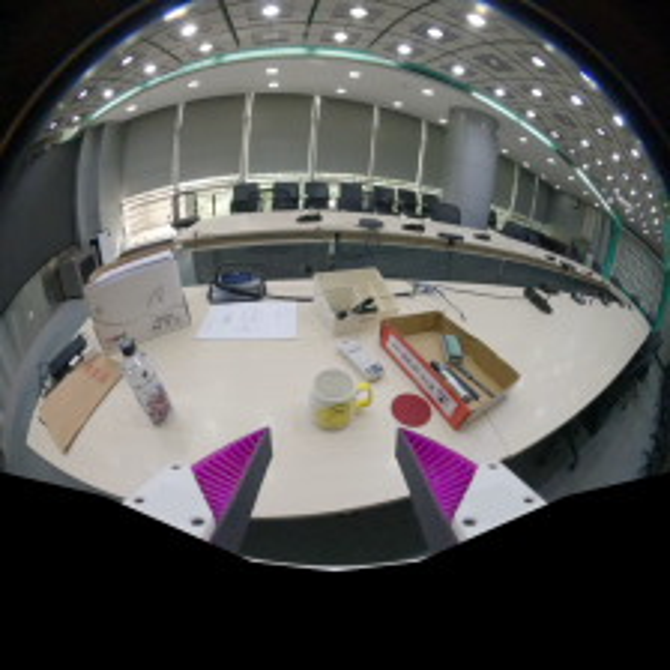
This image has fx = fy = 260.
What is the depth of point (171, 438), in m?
0.404
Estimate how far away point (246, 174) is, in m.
4.146
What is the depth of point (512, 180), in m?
5.522
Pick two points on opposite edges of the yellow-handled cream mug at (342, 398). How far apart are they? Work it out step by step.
Real span ~ 10.1 cm
Opposite edges: (342, 372), (342, 426)
Span in the image = 426 - 372 = 54 px
